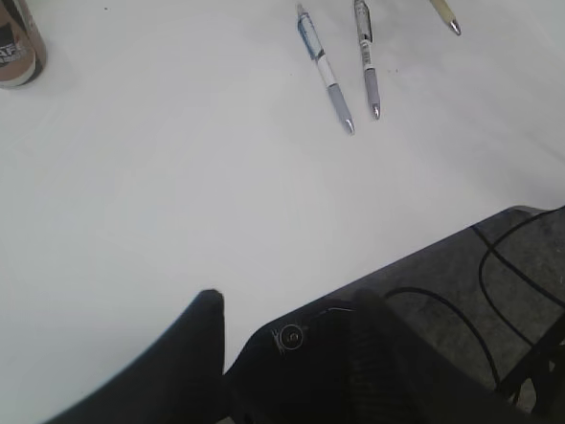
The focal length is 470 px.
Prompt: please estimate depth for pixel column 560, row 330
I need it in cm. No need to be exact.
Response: 56

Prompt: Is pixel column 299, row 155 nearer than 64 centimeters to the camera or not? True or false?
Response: True

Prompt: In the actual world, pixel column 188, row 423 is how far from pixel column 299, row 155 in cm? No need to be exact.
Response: 39

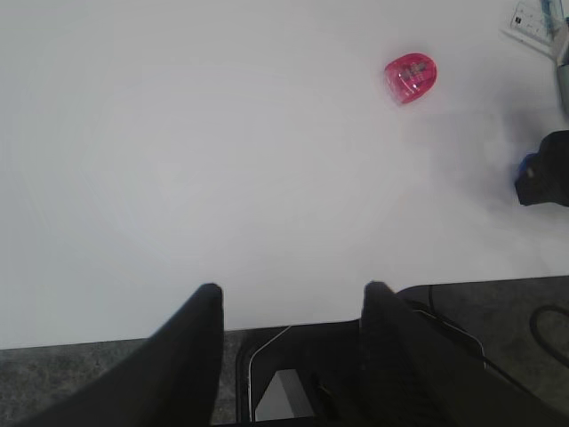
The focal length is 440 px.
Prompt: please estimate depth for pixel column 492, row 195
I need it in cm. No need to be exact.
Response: 38

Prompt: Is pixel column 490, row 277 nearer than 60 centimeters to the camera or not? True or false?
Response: True

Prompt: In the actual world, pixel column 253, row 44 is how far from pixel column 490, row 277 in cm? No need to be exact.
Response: 28

